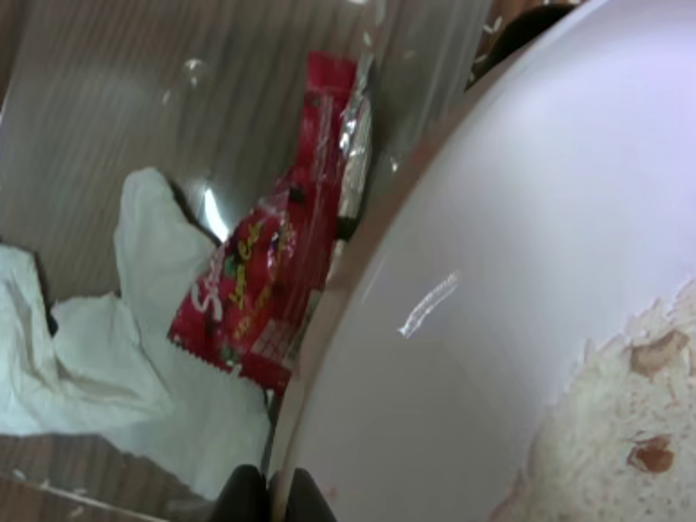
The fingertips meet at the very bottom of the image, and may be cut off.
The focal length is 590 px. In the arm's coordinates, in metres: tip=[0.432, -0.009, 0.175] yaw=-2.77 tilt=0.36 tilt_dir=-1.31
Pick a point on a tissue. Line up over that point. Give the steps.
Tissue: at (89, 369)
Where the gripper would land: (257, 346)
Gap right in the image ≈ -0.075 m
Gap up in the image ≈ -0.015 m
Image right, in the arm's axes = (cos(yaw), sin(yaw)) = (cos(-2.77), sin(-2.77)) = (-0.932, -0.363)
Image up, in the arm's axes = (-sin(yaw), cos(yaw)) = (0.363, -0.932)
Move = gap right * image right + gap up * image up = -0.075 * (-0.932, -0.363) + (-0.015) * (0.363, -0.932) = (0.064, 0.041) m
Target = tip + move = (0.432, -0.009) + (0.064, 0.041) = (0.496, 0.032) m
Distance to move = sqrt(0.064^2 + 0.041^2) = 0.076 m
Lined up before moving (within 0.02 m)? 0.076 >= 0.02, so no
